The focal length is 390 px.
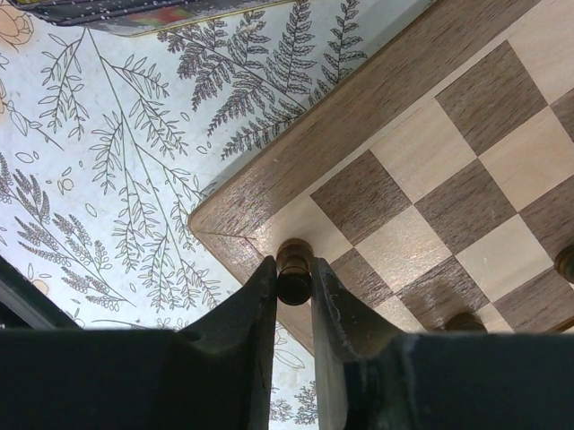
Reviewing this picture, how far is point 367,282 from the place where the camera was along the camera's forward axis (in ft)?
0.562

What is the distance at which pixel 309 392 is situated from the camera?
0.224 meters

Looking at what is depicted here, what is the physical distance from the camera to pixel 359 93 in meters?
0.146

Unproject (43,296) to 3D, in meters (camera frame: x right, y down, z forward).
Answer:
(-0.138, 0.046, 0.221)

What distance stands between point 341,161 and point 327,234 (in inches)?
1.25

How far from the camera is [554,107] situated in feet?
0.462

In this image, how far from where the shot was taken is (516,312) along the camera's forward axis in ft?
0.556

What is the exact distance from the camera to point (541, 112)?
14.2 centimetres

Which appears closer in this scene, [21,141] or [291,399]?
[21,141]

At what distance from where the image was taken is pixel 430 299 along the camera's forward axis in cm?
17.1

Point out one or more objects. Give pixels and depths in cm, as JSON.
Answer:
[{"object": "board", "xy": [488, 179], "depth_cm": 15.2}]

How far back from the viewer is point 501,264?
16.3cm

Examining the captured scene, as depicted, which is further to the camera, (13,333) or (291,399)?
(291,399)

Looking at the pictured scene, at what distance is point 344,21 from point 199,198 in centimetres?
10.4

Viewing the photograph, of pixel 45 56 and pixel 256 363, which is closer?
pixel 256 363

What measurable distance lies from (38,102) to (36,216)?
0.059 m

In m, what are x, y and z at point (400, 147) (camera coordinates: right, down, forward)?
(0.045, -0.027, 0.151)

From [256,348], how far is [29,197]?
0.621 ft
